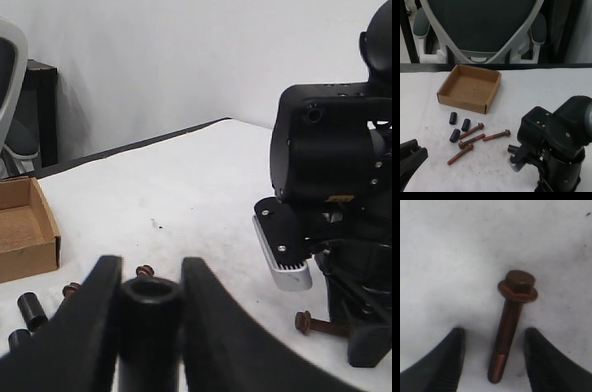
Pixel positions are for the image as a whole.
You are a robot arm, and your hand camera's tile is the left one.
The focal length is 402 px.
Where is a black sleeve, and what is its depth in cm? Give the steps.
Pixel: (149, 314)
Opposite edges: (119, 334), (179, 334)
Size in the image = 179 − 119 = 60 px
Actual size ≈ 1.5 cm
Depth = focal length × actual size ÷ size in the image = 402 × 1.5 ÷ 60 = 10.1 cm
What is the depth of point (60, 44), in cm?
145.5
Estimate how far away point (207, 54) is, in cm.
97.3
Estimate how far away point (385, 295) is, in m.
0.275
